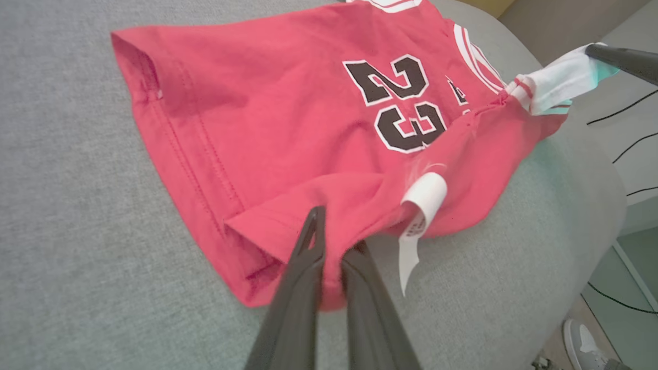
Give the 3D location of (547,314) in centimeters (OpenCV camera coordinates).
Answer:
(20.5, 12.1, 24.0)

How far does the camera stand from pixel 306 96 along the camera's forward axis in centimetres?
18.5

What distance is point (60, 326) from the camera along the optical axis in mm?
107

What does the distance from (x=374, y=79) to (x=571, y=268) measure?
0.296 meters

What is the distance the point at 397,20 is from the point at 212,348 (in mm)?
337

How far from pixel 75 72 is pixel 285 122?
5.02 inches

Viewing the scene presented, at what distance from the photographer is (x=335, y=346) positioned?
0.148 meters

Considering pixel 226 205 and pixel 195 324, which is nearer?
pixel 195 324

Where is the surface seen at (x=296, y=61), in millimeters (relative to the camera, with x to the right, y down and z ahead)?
(-23, -87, 192)

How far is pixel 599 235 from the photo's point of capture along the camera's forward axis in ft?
1.122

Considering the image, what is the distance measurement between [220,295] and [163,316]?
26 millimetres

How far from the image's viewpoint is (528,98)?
248mm

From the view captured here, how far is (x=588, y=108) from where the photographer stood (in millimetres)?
946

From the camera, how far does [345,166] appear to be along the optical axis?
0.179 meters

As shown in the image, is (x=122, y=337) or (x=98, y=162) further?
(x=98, y=162)

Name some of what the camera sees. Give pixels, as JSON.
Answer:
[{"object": "shoe", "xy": [580, 337]}]

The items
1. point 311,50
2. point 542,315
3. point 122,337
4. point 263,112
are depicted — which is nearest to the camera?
point 122,337

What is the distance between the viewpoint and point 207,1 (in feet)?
0.751
